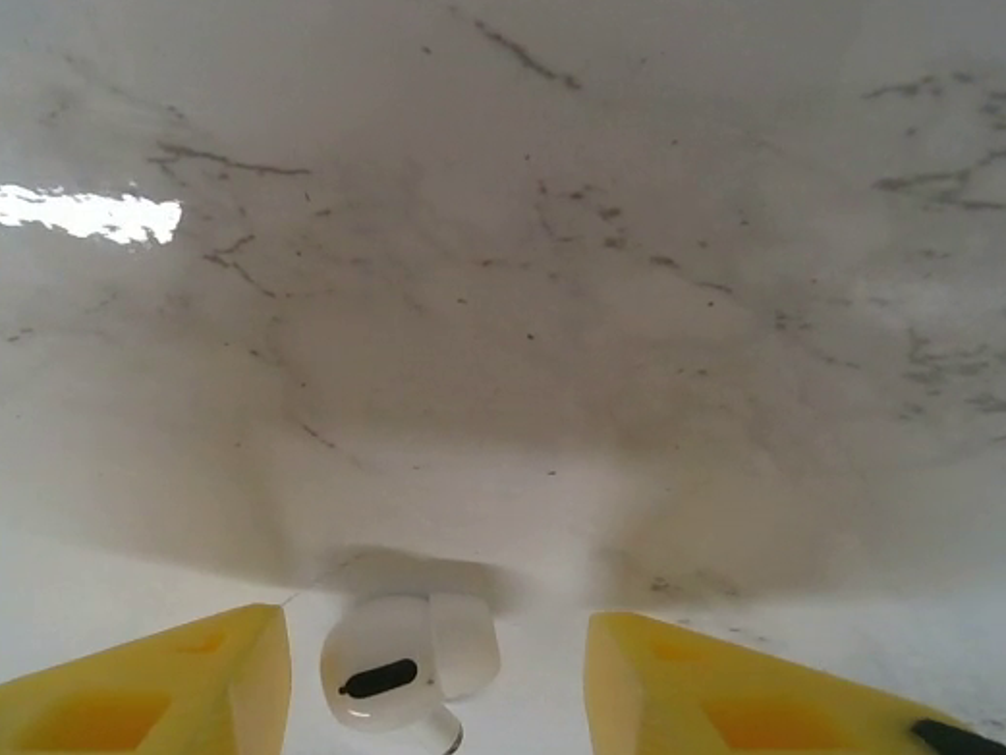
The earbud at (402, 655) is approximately 2.0 centimetres in width.
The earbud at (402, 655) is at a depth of 9.1 centimetres.
